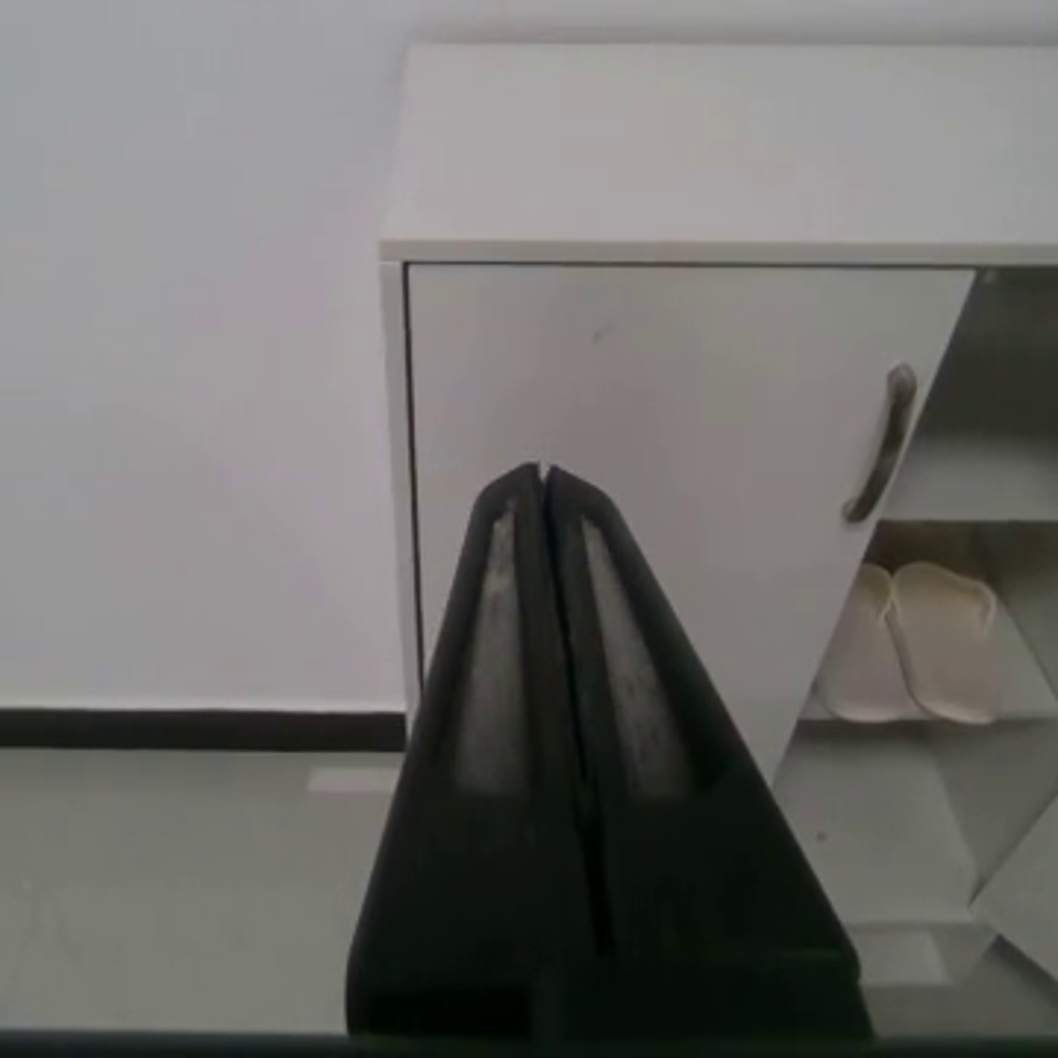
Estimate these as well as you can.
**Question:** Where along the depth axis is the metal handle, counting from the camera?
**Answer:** 48.4 centimetres.

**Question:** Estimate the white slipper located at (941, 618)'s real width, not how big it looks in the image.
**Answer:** 8.4 centimetres.

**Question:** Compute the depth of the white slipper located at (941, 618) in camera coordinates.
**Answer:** 86.8 centimetres.

